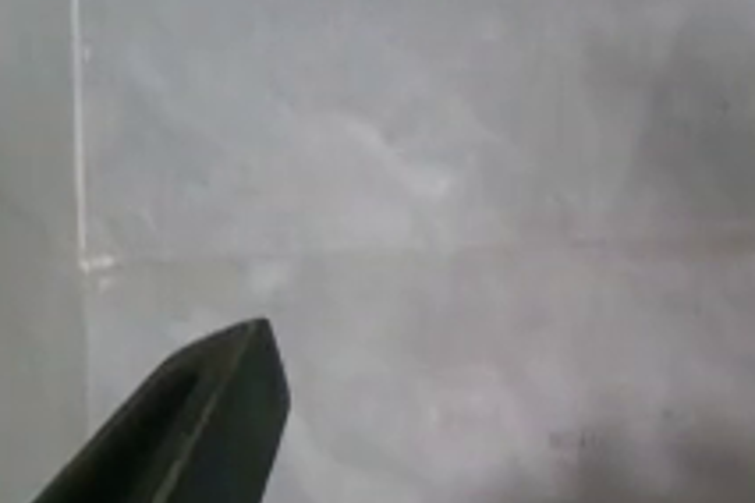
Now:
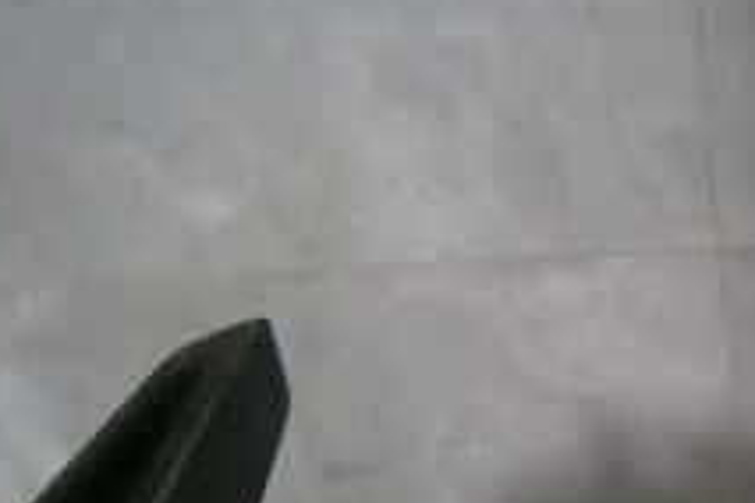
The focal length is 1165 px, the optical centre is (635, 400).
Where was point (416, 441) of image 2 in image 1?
[630, 414]
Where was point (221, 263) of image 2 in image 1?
[443, 239]
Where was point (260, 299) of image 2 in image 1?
[480, 273]
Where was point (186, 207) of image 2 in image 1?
[409, 184]
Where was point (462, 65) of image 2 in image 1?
[673, 47]
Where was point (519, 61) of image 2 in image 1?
[726, 44]
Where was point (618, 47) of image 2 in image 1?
out of view
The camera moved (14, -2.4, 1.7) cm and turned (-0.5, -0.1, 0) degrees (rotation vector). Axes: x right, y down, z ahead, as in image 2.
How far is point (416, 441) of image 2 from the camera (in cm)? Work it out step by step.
In image 1: (630, 414)
Lens distortion: small
Corrected for the turn = (630, 414) rotated by (0.5, 0.1, 0) degrees = (632, 404)
Disparity in x = 632 - 416 = 216 px
Pixels from centre = 632 - 635 = -3 px
Depth = (focal length · move right - pixels from centre · move ahead) / disparity = (1165 · 14 - (-3) · 1.7) / 216 = (16310 - (-5.1)) / 216 = 16315.1 / 216 = 75.5 cm
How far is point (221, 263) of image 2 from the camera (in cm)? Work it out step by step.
In image 1: (443, 239)
Lens distortion: small
Corrected for the turn = (443, 239) rotated by (0.5, 0.1, 0) degrees = (445, 229)
Disparity in x = 445 - 221 = 224 px
Pixels from centre = 445 - 635 = -190 px
Depth = (focal length · move right - pixels from centre · move ahead) / disparity = (1165 · 14 - (-190) · 1.7) / 224 = (16310 - (-323)) / 224 = 16633 / 224 = 74.3 cm
